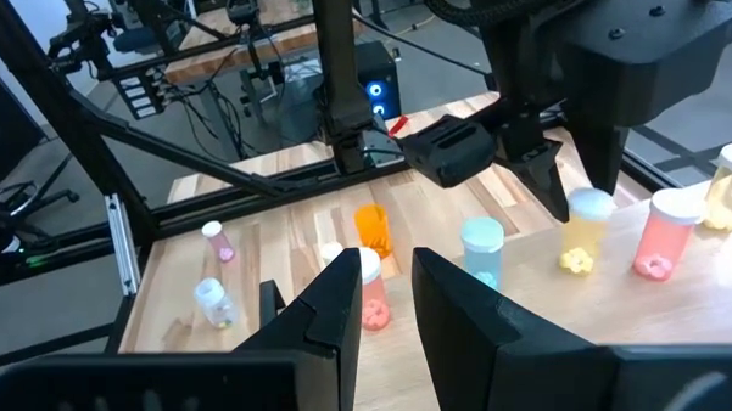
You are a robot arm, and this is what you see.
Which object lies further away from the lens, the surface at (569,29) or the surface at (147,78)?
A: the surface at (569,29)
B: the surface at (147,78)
B: the surface at (147,78)
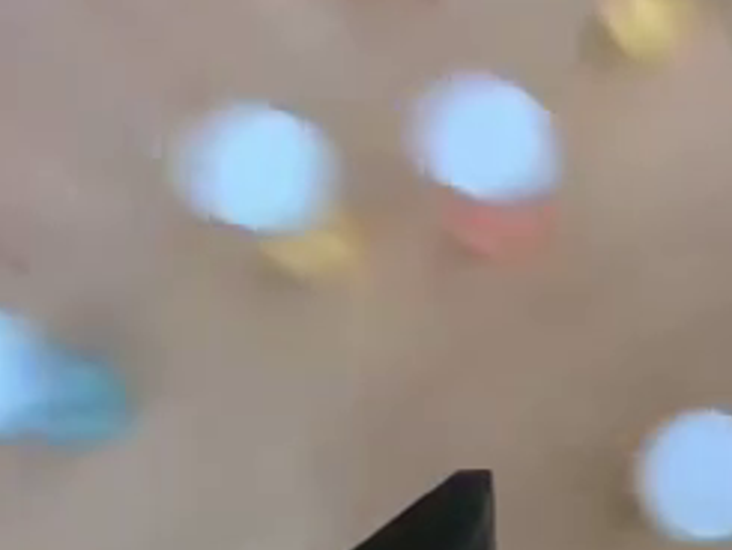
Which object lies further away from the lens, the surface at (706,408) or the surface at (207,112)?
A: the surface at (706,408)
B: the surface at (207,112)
B: the surface at (207,112)
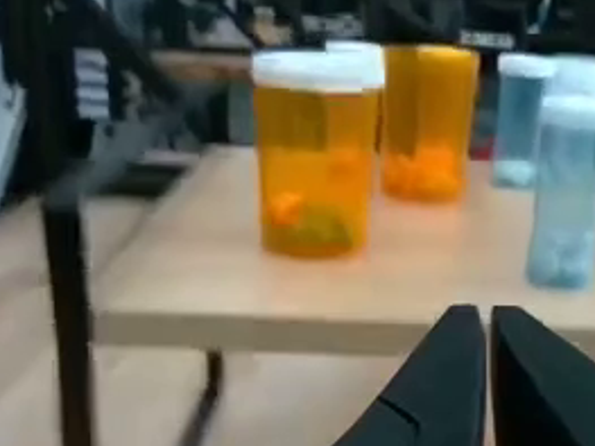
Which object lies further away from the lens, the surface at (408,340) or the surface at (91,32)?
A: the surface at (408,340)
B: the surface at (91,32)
B: the surface at (91,32)
